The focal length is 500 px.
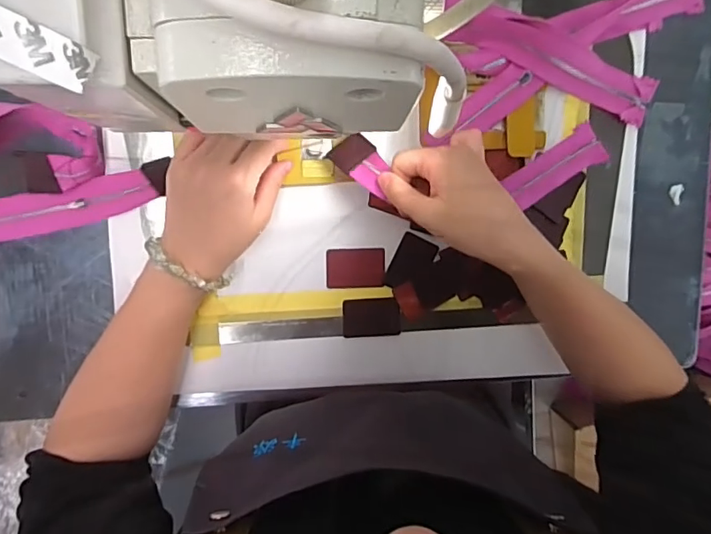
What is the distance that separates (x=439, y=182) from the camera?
356mm

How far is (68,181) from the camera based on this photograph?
391 mm

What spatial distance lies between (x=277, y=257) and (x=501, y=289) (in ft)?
0.666

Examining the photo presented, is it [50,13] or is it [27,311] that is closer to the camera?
[50,13]

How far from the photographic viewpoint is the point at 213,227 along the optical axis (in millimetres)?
353

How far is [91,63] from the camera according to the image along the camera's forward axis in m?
0.166

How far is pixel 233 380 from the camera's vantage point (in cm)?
43.9

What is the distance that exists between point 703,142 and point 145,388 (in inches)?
21.31

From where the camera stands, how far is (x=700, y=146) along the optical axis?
0.475 metres

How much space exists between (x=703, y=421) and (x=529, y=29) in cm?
33.5

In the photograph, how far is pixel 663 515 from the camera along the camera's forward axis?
0.355m

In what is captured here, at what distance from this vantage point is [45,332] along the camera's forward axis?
1.350 ft

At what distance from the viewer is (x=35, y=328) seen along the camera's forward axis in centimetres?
41.1

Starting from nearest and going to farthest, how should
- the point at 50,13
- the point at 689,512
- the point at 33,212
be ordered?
1. the point at 50,13
2. the point at 689,512
3. the point at 33,212

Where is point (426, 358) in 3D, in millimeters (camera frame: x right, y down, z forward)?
(66, 85, 465)

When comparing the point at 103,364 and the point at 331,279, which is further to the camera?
the point at 331,279

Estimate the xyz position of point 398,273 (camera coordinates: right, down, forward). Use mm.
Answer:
(38, 6, 443)

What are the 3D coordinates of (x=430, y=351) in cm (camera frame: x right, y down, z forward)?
(7.0, 7.9, 46.6)

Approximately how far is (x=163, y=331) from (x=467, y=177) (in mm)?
248

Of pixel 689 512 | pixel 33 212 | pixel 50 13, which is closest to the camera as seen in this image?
pixel 50 13

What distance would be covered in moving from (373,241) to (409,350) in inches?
4.37

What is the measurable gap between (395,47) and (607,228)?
382 millimetres

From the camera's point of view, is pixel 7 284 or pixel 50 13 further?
pixel 7 284
